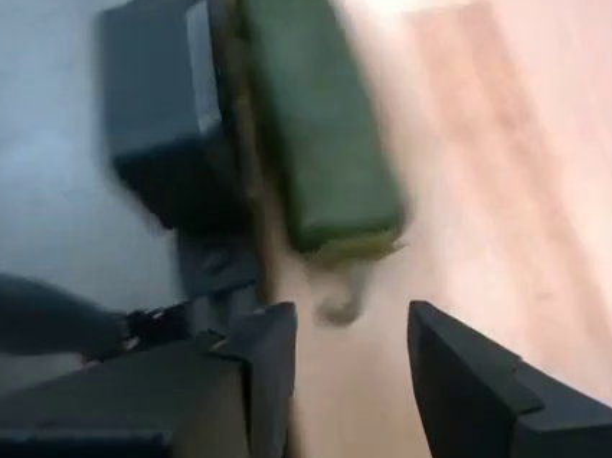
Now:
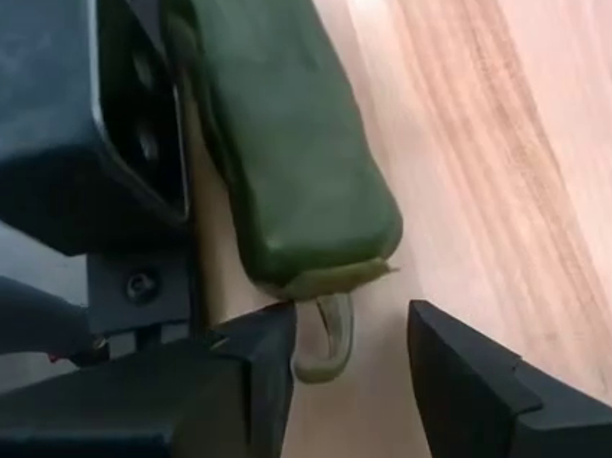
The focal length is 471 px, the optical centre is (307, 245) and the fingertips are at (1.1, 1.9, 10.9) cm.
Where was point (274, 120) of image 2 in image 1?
[312, 122]
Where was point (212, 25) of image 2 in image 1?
[269, 43]
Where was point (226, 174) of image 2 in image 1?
[278, 166]
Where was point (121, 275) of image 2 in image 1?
[201, 249]
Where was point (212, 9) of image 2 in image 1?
[269, 31]
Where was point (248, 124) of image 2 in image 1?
[292, 125]
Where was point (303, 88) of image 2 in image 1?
[333, 98]
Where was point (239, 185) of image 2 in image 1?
[284, 174]
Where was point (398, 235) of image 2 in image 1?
[406, 217]
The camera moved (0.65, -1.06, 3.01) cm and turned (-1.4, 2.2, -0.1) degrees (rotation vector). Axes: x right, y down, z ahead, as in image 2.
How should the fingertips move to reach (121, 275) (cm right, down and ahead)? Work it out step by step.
Match in image 1: (201, 249)
Lens distortion: small
With the camera's turn undone = (201, 249) rotated by (1.4, -2.2, 0.1) degrees = (182, 237)
Disparity in x = 182 − 121 = 61 px
Pixels from centre = 182 − 307 = -125 px
Depth = (focal length × move right − pixels from centre × move ahead) / disparity = (471 × 0.65 − (-125) × 3.01) / 61 = (306.15 − (-376.25)) / 61 = 682.4 / 61 = 11.2 cm
Right of the camera = (x − centre x) × depth / focal length = (121 − 307) × 11.2 / 471 = -4.4 cm
Down from the camera = (y − centre y) × depth / focal length = (275 − 245) × 11.2 / 471 = 0.7 cm
Offset = (right, down, depth) − fingertips = (-4.4, 0.7, 11.2) − (1.1, 1.9, 10.9) = (-5.5, -1.2, 0.3) cm
Would the fingertips close on that exact spot? no
